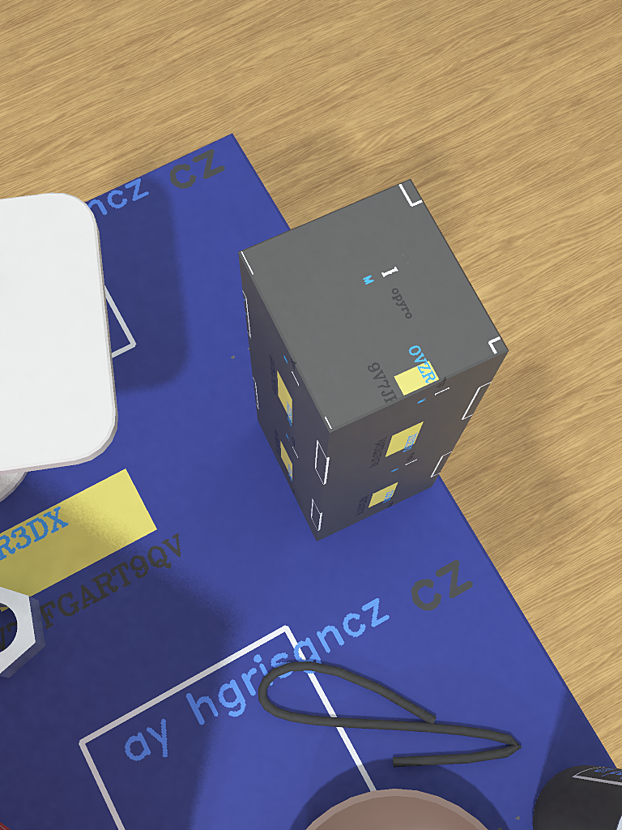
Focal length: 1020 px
The range from the camera to point (31, 170) is 162.8 centimetres.
The box at pixel (364, 354) is at a depth of 33.3 centimetres.
From the viewpoint of this photo, point (112, 369) is 40.2 centimetres away.
From the camera's viewpoint, the farther of point (410, 442) and point (313, 214) is point (313, 214).
